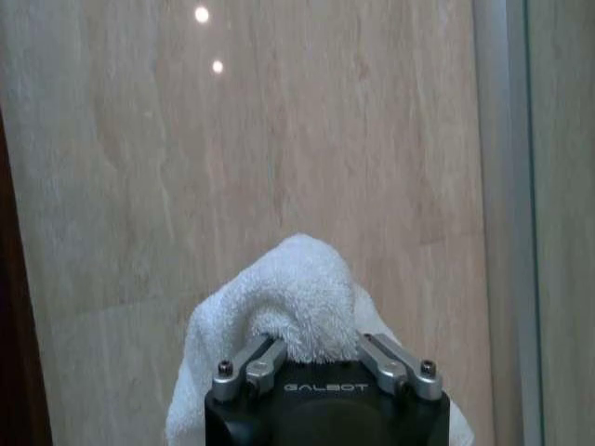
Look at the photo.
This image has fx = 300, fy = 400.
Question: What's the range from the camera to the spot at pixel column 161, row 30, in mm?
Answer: 290 mm.

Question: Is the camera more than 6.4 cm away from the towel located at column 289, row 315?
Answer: Yep.

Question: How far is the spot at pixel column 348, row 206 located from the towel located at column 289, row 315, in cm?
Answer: 19.1 cm.

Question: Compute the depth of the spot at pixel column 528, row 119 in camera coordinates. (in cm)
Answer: 31.3 cm.

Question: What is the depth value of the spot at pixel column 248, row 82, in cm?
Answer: 30.4 cm.

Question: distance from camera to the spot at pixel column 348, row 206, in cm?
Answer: 32.6 cm.

